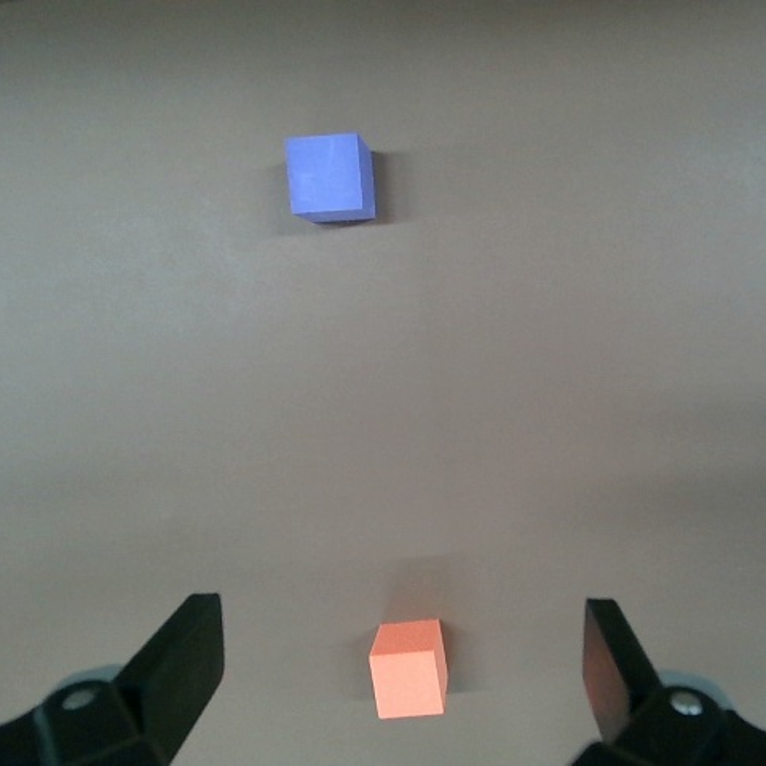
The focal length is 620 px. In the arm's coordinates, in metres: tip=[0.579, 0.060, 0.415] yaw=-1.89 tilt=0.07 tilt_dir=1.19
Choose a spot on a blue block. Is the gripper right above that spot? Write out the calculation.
Blue block: at (329, 168)
Spot straight below the gripper: (463, 399)
Offset right in the picture: about -0.103 m
Offset up in the picture: about 0.198 m
Picture right, in the arm's axes = (cos(yaw), sin(yaw)) = (cos(-1.89), sin(-1.89)) = (-0.314, -0.949)
Picture up, in the arm's axes = (-sin(yaw), cos(yaw)) = (0.949, -0.314)
Move = offset right * picture right + offset up * picture up = -0.103 * (-0.314, -0.949) + 0.198 * (0.949, -0.314) = (0.220, 0.036) m
Goal = tip + move = (0.579, 0.060) + (0.220, 0.036) = (0.799, 0.096) m
Length of the move = sqrt(0.220^2 + 0.036^2) = 0.223 m
Lined up (within 0.02 m)? 0.223 >= 0.02, so no
